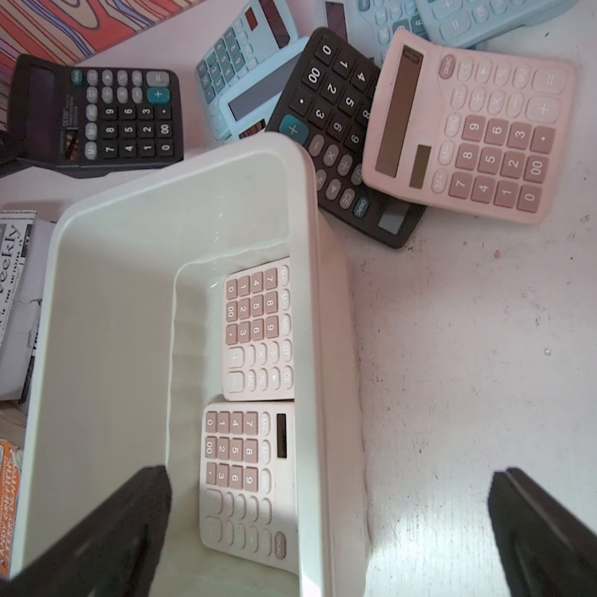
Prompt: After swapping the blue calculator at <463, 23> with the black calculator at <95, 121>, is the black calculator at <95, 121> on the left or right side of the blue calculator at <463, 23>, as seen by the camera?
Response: right

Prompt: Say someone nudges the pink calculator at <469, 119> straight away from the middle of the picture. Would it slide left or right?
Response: right

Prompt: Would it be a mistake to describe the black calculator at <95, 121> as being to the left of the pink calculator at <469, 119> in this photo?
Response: no

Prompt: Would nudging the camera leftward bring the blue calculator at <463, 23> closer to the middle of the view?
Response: no

